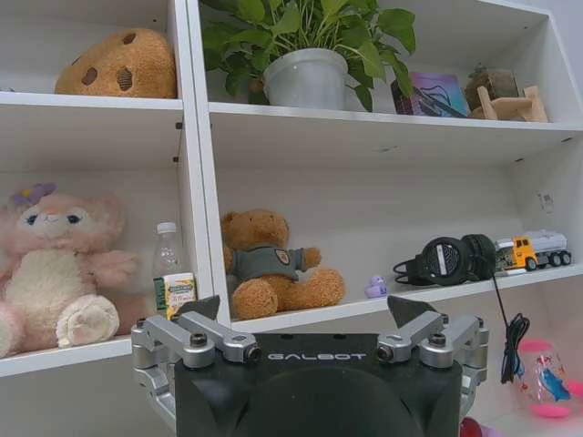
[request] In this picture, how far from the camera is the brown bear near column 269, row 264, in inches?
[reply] 25.8 inches.
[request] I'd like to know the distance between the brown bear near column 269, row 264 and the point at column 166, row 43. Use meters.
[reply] 0.441 meters.
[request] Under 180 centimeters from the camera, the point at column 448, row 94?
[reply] Yep.
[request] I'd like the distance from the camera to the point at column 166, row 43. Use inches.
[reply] 25.2 inches.
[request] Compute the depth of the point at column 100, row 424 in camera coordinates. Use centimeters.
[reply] 61.6 centimeters.
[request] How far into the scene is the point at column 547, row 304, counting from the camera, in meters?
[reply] 1.031 meters.
